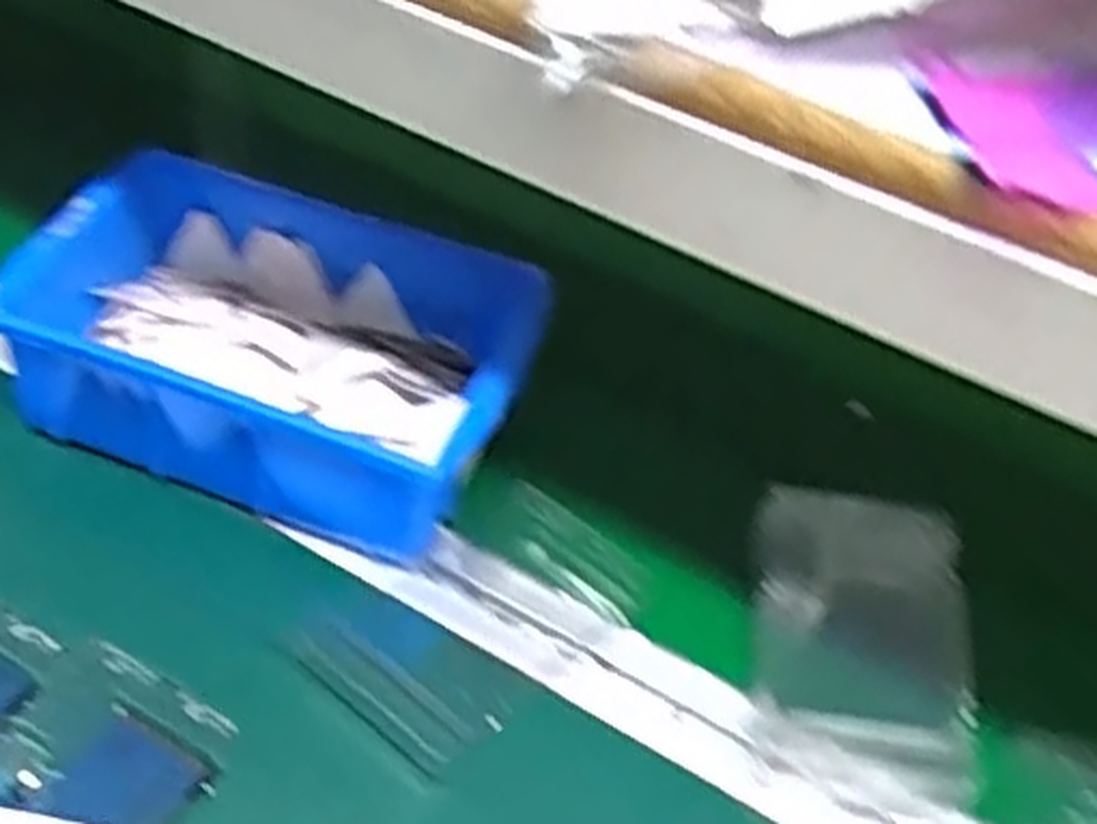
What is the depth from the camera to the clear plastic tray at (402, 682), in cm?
48.1
